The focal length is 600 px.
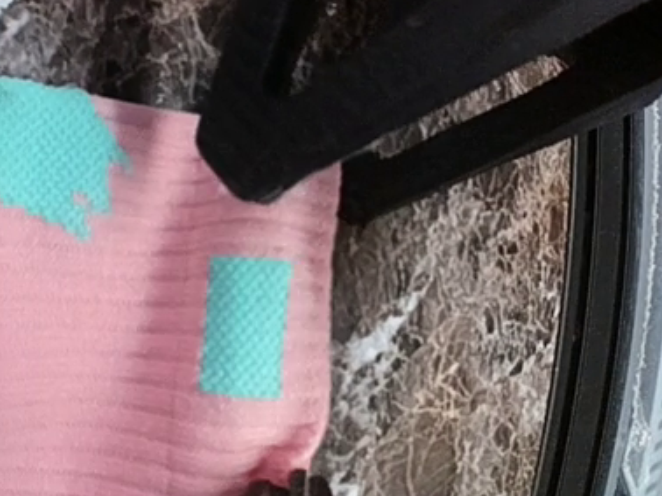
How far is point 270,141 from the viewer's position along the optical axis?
0.08 meters

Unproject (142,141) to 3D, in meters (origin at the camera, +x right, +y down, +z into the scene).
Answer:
(-0.034, -0.019, 0.104)

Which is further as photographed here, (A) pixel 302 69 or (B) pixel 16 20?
(A) pixel 302 69

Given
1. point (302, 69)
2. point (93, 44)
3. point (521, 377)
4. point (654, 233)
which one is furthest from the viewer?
point (654, 233)

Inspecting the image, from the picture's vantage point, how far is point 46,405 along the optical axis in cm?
9.3

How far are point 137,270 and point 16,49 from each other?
0.05m

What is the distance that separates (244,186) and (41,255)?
0.125ft

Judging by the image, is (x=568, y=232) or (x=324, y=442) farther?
(x=568, y=232)

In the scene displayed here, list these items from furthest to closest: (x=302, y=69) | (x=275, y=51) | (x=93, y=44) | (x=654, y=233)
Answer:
(x=654, y=233) → (x=302, y=69) → (x=93, y=44) → (x=275, y=51)

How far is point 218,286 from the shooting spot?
0.315 feet

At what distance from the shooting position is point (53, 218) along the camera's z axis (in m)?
0.09

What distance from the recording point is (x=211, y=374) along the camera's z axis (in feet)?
0.31

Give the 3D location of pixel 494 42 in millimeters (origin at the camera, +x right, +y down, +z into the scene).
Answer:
(19, -23, 65)

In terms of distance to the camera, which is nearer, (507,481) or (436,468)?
(436,468)

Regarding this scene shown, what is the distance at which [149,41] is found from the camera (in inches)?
4.27

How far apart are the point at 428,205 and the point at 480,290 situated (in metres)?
0.03

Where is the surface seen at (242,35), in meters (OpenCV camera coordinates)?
(-0.013, -0.031, 0.083)

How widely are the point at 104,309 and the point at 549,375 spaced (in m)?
0.15

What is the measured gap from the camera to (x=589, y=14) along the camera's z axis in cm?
6.3

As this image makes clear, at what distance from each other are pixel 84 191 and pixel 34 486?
54mm

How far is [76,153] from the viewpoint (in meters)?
0.10

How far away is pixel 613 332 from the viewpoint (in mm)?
220
